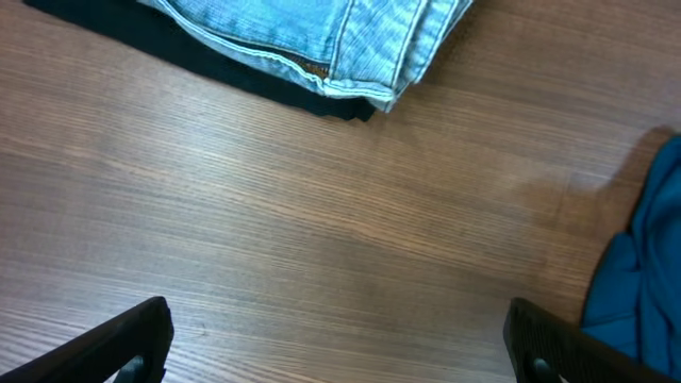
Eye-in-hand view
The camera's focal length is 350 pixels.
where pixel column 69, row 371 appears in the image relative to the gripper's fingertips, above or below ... Below
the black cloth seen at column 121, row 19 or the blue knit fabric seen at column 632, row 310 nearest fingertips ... The black cloth
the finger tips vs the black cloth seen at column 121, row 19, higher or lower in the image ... Lower
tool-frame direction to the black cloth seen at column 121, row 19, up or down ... Up
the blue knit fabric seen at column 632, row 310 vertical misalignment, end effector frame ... Down: 14.1 cm
